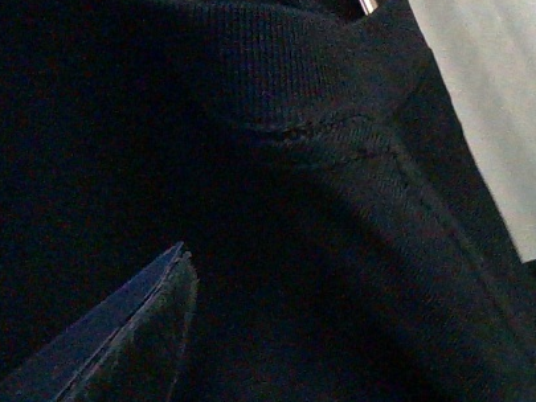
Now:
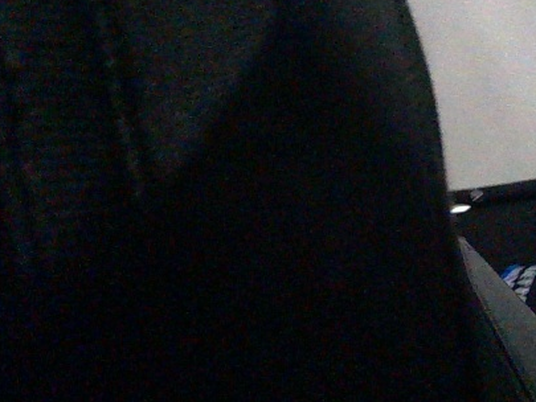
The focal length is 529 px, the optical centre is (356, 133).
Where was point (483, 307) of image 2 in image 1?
on the gripper
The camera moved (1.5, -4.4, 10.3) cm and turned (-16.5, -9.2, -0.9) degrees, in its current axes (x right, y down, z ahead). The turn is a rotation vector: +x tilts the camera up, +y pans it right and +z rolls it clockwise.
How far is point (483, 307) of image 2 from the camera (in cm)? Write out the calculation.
Match in image 1: it moves with the camera, so can't triangulate
Estimated depth ~ 7.5 cm
